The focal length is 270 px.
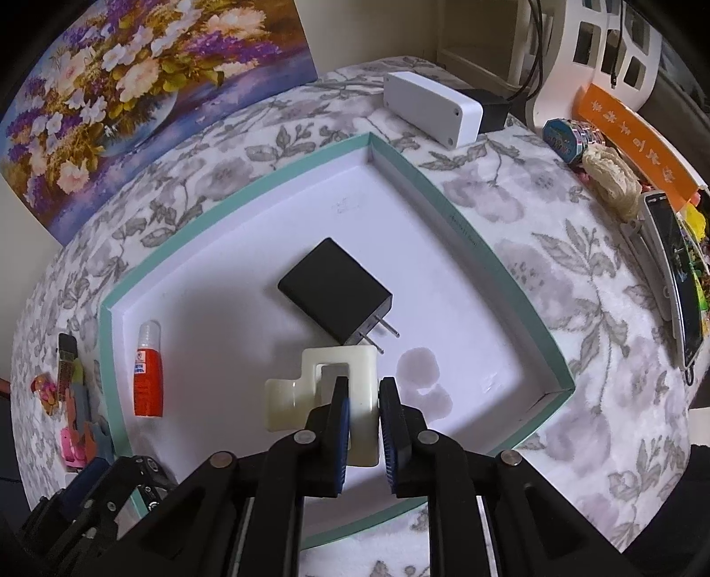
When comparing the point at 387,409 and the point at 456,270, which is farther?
the point at 456,270

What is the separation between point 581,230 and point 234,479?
10.93 inches

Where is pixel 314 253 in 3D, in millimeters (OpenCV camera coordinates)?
(-25, -33, 149)

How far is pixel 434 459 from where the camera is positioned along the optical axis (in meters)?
0.068

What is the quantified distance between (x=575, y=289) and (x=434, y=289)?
113mm

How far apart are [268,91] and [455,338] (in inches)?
16.16

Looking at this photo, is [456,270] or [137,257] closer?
[456,270]

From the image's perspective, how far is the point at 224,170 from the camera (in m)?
0.240

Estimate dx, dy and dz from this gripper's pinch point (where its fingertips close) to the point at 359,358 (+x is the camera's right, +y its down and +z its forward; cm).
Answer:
(-0.1, -1.8, -1.8)

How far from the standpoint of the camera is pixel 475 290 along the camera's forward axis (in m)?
0.162

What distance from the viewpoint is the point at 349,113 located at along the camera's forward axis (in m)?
0.245

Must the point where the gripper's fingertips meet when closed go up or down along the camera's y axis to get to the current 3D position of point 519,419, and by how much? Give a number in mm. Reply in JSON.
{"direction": "down", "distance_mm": 26}

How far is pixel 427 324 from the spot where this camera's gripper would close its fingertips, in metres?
0.057

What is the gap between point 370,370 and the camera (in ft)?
0.359

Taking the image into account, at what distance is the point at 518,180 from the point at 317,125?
211 millimetres

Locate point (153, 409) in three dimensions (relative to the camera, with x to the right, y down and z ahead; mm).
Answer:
(-150, 71, 147)

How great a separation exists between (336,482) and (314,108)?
358mm

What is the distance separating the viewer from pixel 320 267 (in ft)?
0.482

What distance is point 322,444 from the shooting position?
0.253 feet

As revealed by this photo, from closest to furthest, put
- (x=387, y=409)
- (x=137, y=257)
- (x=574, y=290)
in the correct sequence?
(x=387, y=409) → (x=574, y=290) → (x=137, y=257)

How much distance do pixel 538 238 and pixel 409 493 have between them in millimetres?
195

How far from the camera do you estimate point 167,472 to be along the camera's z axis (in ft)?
0.468

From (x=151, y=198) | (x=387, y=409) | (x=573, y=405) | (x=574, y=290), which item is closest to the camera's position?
(x=387, y=409)

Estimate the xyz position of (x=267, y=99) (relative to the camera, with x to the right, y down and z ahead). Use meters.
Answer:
(-0.135, -0.313, 0.293)

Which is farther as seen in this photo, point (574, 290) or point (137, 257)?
point (137, 257)

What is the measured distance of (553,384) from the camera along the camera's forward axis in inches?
4.94

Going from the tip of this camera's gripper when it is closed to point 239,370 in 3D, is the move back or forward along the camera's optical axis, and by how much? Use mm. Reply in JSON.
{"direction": "forward", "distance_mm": 34}
